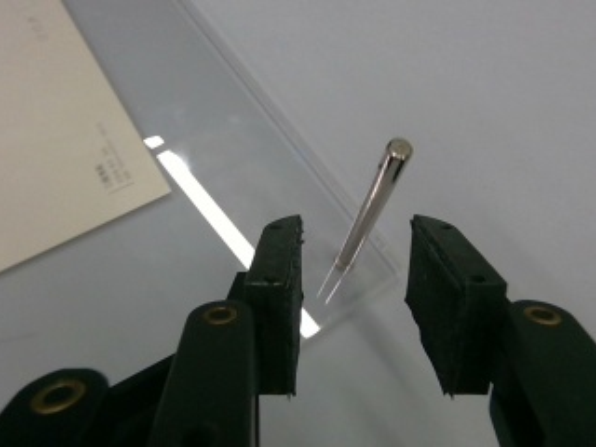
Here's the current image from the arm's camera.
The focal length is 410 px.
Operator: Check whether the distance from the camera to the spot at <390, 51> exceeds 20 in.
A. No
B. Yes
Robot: A
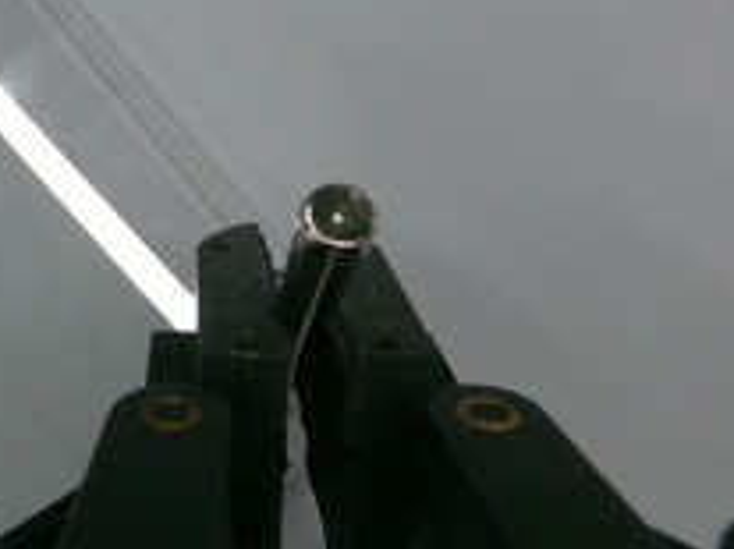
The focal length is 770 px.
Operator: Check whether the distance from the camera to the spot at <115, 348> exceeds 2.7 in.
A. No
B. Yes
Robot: B
